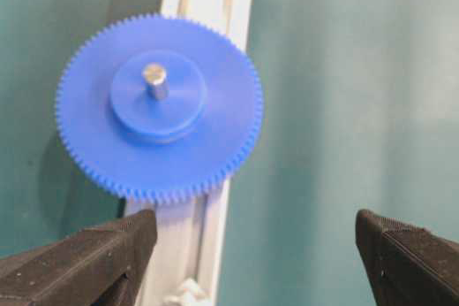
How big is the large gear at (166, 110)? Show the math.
True size ≈ 12.4 cm
Edge pixels: (58, 92), (259, 126)
Size in pixels = sqrt((259 - 58)^2 + (126 - 92)^2) = 204 px
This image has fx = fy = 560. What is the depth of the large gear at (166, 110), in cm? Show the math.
Depth = focal length * true size / size in pixels = 560 * 12.4 / 204 = 34.0 cm
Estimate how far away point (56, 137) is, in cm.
39.1
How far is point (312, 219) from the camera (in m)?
0.388
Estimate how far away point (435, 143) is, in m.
0.412
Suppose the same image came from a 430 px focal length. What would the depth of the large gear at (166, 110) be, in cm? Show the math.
Depth = focal length * true size / size in pixels = 430 * 12.4 / 204 = 26.1 cm
